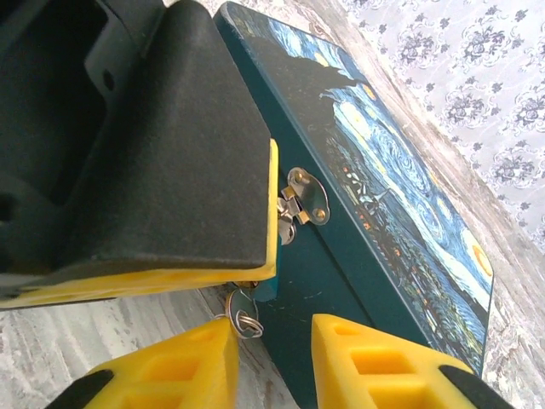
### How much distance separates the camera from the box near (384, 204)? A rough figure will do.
Approximately 14 cm.

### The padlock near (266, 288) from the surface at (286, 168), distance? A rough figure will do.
Approximately 5 cm.

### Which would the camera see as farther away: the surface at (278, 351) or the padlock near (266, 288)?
The surface at (278, 351).

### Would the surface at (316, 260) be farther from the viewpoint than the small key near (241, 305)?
Yes.

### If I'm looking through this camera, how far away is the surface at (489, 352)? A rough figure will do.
Approximately 29 cm.

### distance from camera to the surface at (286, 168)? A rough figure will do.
Approximately 13 cm.

